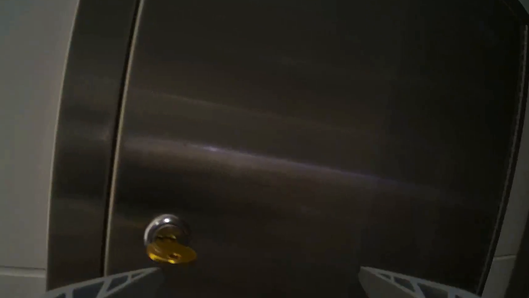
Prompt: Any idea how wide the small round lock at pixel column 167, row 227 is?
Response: Around 2.2 cm, I'd say.

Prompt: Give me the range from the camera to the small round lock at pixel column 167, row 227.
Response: Its depth is about 14.5 cm.

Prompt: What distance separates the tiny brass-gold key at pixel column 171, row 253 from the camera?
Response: Roughly 13.9 cm.

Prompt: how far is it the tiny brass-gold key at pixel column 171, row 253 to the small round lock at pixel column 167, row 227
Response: Estimated: 1.4 cm.

